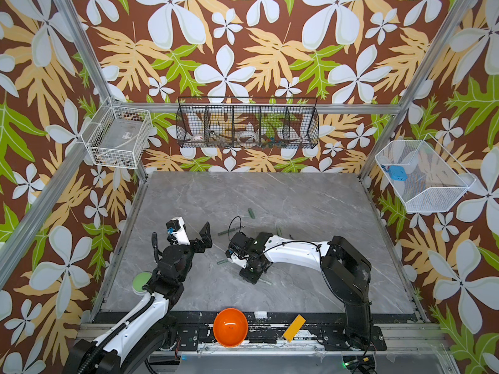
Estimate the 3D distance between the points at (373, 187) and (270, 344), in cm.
91.0
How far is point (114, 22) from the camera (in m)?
0.735
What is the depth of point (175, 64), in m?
0.833
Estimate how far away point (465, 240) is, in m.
0.678
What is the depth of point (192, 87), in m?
0.901
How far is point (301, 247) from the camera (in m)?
0.565
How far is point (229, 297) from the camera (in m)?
0.844
